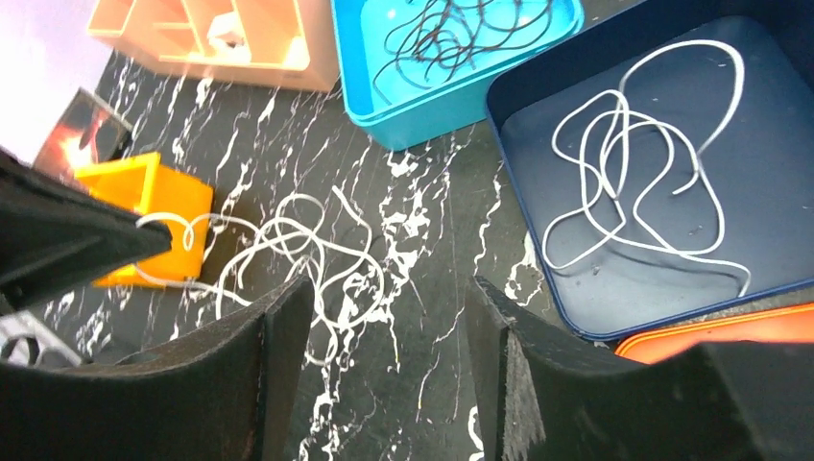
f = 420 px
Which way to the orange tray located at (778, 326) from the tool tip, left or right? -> right
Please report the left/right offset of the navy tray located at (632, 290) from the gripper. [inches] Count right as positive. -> +6.1
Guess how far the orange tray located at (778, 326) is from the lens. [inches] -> 7.7
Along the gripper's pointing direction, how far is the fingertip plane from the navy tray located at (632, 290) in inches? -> 2.4
